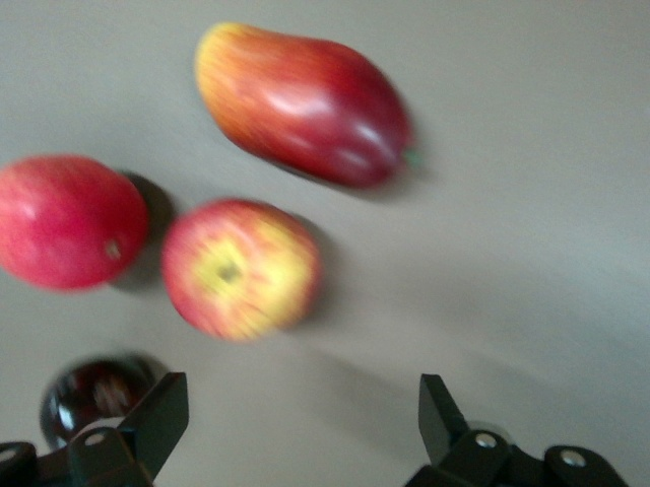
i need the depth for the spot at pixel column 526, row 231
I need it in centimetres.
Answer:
Approx. 21.5 centimetres.
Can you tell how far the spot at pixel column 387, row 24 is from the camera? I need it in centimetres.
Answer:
Approx. 22.0 centimetres.
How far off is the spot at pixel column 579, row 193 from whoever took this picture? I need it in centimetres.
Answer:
Approx. 20.9 centimetres.
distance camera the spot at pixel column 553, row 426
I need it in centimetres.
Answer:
Approx. 21.9 centimetres.
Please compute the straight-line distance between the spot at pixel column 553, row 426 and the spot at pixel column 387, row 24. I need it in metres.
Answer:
Approx. 0.245 metres.
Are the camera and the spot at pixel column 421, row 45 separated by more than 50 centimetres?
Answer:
Nope.
